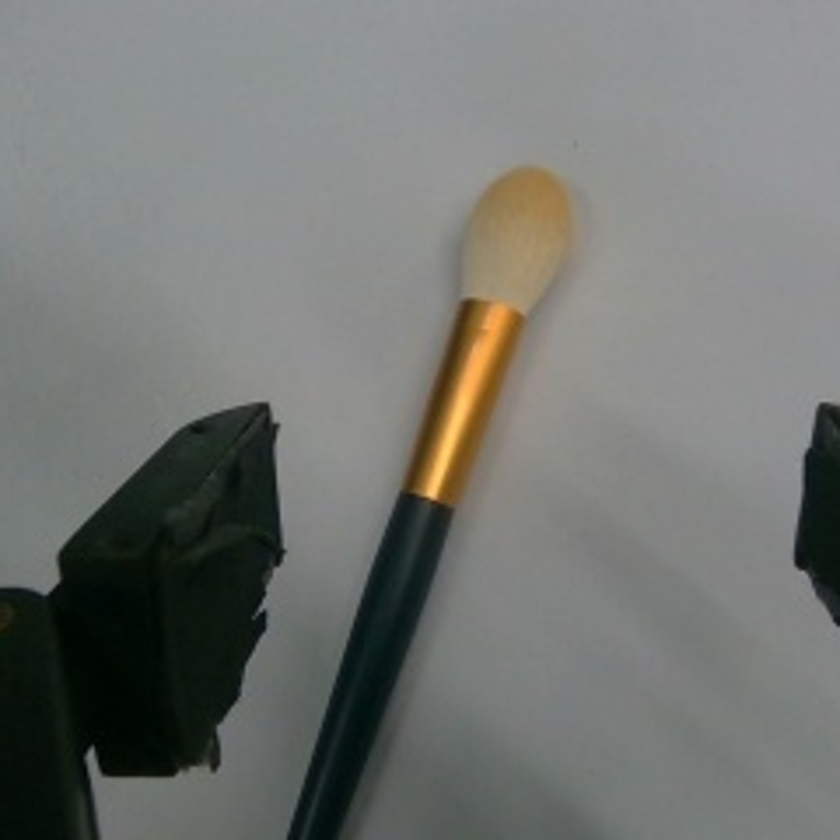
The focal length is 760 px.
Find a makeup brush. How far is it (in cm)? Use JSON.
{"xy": [516, 236], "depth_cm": 17.0}
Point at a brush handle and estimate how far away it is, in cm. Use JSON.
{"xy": [404, 568], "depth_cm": 15.4}
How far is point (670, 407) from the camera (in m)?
0.169
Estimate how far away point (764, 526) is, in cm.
15.9
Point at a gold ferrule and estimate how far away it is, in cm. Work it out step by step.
Pixel: (488, 323)
Edge pixels: (430, 499), (495, 303)
Span in pixels = √((495 − 430)² + (499 − 303)²) = 206 px
Real span ≈ 4.6 cm
Distance = focal length × real span / span in pixels = 760 × 4.6 / 206 = 17.0 cm
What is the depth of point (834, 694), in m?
0.148
